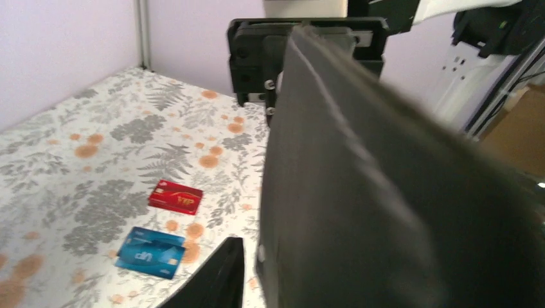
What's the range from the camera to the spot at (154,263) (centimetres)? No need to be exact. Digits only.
41
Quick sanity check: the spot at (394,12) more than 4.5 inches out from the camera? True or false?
true
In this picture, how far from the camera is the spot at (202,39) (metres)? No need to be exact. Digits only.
0.82
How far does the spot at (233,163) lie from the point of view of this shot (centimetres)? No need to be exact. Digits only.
61
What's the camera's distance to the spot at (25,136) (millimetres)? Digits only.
541
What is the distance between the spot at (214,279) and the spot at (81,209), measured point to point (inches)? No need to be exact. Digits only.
19
